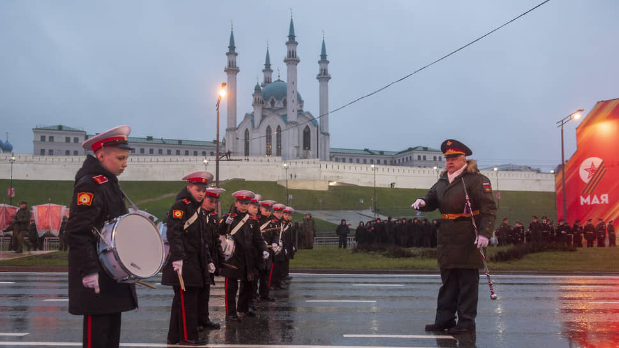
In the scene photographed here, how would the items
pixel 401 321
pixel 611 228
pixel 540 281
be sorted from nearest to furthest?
pixel 401 321, pixel 540 281, pixel 611 228

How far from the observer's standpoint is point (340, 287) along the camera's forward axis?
11.9 meters

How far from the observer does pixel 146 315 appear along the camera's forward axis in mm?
8344

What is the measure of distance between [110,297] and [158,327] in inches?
134

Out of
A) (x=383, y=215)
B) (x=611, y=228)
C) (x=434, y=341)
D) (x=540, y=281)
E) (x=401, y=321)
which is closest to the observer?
(x=434, y=341)

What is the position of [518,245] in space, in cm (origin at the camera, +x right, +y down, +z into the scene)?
(859, 292, 2180)

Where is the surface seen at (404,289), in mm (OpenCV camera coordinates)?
(2052, 2495, 11484)

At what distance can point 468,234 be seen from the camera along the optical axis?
693 cm

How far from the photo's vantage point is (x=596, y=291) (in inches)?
433

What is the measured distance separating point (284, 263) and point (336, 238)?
23.5 meters

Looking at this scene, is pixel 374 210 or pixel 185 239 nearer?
pixel 185 239

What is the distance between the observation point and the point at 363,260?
20.3 m

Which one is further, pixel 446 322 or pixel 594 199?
pixel 594 199

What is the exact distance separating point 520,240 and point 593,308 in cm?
2038

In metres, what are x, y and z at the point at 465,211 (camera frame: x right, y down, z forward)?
(2.05, 0.49, 6.97)

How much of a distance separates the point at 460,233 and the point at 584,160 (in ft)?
89.4

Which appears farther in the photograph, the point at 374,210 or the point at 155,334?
the point at 374,210

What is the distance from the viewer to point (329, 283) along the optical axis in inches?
510

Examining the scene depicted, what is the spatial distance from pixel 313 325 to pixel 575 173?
28.1m

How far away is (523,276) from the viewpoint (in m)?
15.0

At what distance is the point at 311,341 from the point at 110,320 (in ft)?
8.95

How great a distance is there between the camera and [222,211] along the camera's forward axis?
2175 inches

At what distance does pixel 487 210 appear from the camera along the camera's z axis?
687 centimetres
